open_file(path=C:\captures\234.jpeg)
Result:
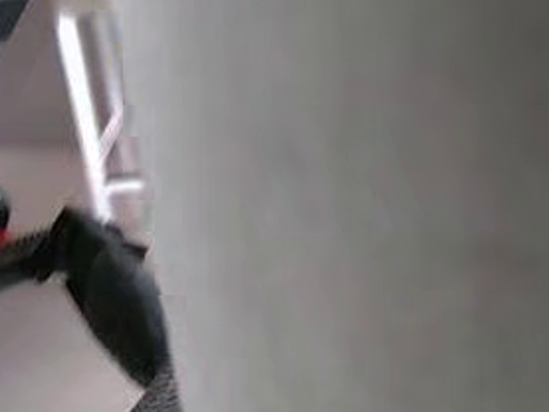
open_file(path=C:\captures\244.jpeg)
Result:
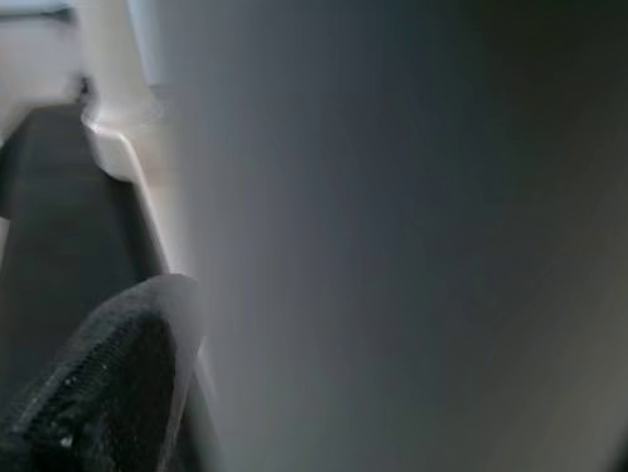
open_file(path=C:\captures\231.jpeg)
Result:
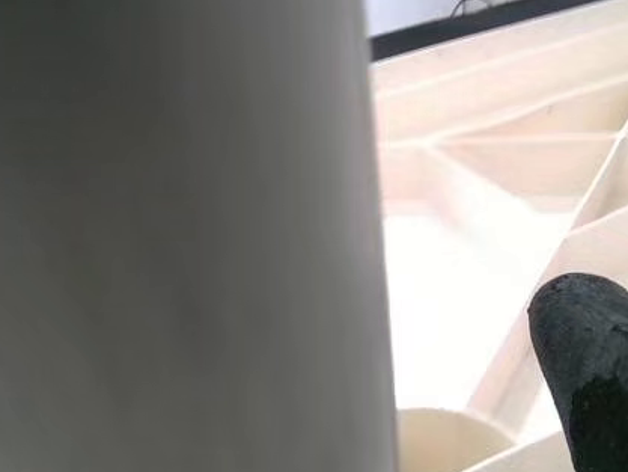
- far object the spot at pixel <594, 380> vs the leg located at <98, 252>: spot at pixel <594, 380>
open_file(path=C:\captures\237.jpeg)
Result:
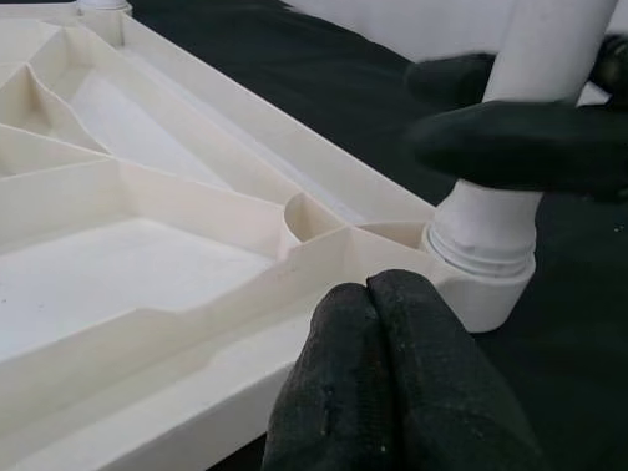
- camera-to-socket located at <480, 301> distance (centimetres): 20.5
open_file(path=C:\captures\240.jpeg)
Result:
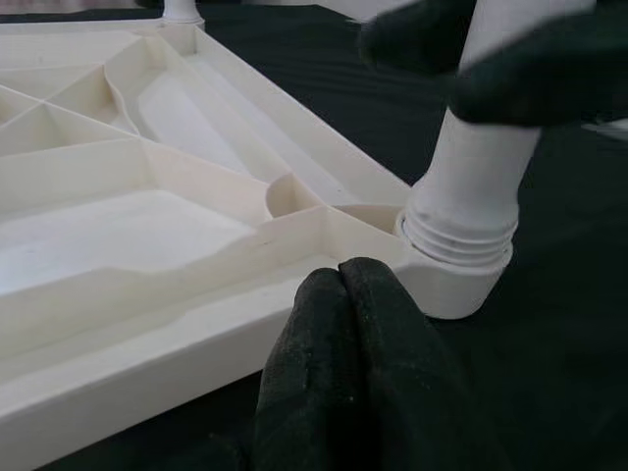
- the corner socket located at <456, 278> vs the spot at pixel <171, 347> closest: spot at pixel <171, 347>
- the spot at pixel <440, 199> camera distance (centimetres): 15.4
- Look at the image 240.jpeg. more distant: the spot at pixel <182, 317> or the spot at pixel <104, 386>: spot at pixel <182, 317>
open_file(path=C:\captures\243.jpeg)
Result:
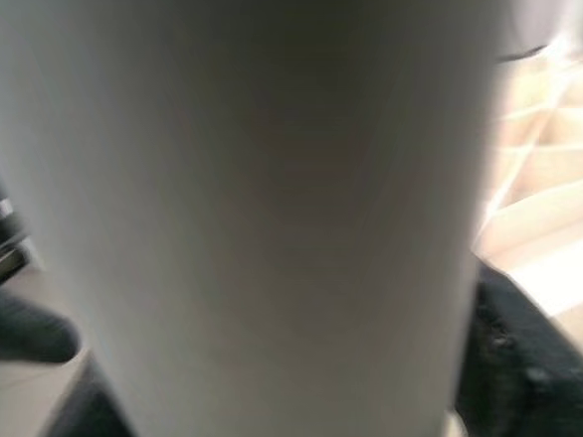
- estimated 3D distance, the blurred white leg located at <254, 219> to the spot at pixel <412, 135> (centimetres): 1.9
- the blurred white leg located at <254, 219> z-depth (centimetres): 4.4
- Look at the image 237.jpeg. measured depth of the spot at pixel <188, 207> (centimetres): 23.7
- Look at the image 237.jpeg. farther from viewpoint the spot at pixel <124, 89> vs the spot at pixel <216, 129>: spot at pixel <124, 89>
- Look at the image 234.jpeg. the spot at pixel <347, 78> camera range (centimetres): 4.4
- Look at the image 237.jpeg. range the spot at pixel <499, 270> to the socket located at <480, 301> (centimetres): 1.6
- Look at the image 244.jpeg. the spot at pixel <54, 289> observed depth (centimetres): 25.6
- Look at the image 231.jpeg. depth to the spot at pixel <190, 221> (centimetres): 4.6
